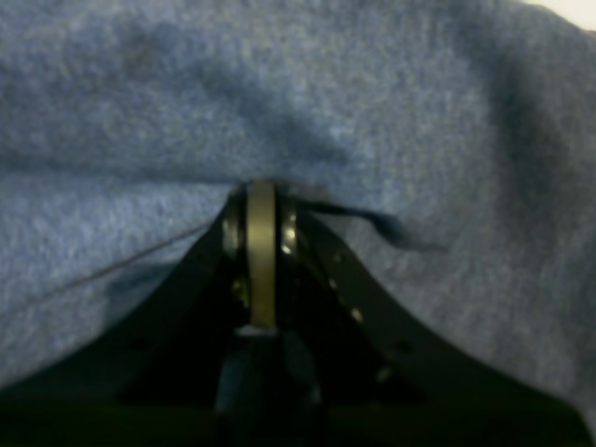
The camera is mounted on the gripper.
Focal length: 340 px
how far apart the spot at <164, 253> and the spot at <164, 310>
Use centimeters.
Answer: 4.1 cm
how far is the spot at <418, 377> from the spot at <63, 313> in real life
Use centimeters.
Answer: 9.9 cm
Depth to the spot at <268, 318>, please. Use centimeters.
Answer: 9.6 cm
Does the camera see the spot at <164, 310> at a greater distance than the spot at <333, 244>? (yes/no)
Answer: no
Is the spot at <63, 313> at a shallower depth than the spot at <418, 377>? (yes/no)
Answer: no
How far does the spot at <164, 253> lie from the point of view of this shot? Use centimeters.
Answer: 10.3 cm
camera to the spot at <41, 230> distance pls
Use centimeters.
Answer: 9.7 cm
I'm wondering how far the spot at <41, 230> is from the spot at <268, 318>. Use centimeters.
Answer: 7.1 cm
